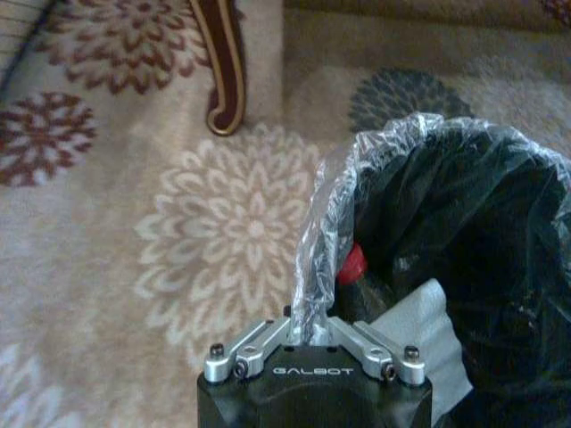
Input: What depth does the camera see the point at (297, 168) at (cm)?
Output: 64.7 cm from the camera.
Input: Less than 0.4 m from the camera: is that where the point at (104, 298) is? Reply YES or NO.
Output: NO
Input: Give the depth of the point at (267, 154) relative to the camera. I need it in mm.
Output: The point at (267, 154) sits about 656 mm away.
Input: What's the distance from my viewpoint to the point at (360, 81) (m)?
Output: Roughly 0.791 m from the viewpoint.
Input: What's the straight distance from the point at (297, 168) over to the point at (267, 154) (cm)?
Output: Roughly 7.3 cm.
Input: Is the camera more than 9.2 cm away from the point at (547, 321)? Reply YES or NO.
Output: YES
